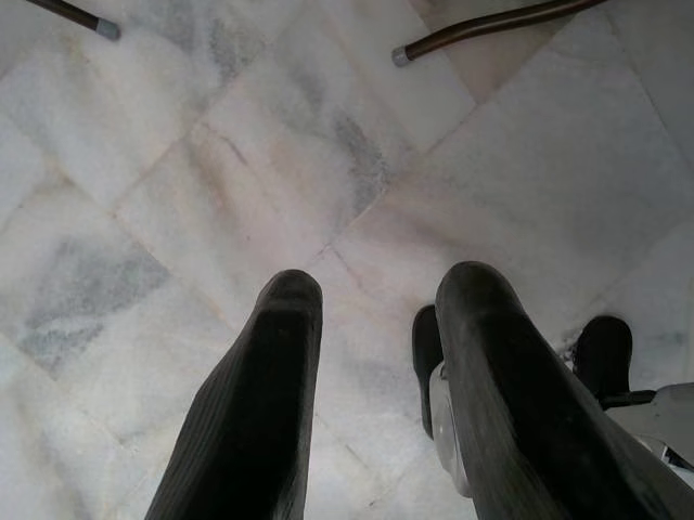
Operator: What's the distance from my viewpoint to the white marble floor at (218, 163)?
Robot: 65.9 cm.
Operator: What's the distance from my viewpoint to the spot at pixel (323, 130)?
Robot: 65.1 cm.
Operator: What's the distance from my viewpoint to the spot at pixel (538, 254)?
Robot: 63.3 cm.
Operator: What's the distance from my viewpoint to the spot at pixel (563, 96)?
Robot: 63.2 cm.
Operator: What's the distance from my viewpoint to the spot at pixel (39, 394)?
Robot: 67.2 cm.
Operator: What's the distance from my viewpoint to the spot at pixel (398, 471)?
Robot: 63.9 cm.
